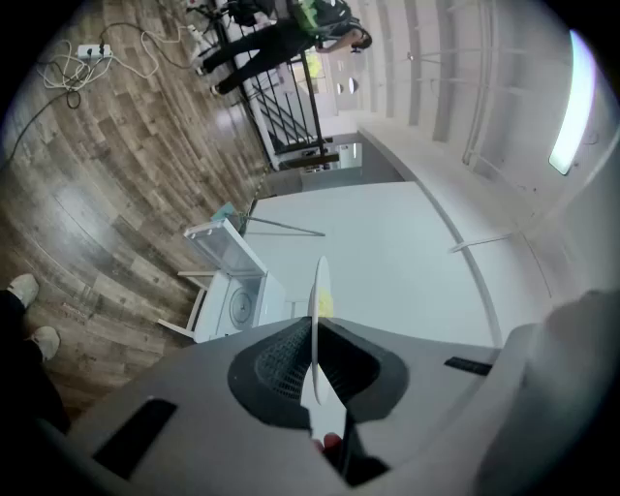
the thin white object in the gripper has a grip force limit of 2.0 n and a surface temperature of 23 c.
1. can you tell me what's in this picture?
it's a sideways fisheye view of a room with a wood-look floor, a white appliance with its door open, people nearby, and a gripper in the foreground.
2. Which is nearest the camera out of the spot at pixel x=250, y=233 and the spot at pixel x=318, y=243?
the spot at pixel x=318, y=243
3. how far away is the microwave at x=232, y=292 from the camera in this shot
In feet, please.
around 2.3 feet
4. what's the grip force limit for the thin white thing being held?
its grip force limit is 2.0 n.
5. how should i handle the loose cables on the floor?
coil them up out of the walkway
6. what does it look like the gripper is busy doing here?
holding a thin white object
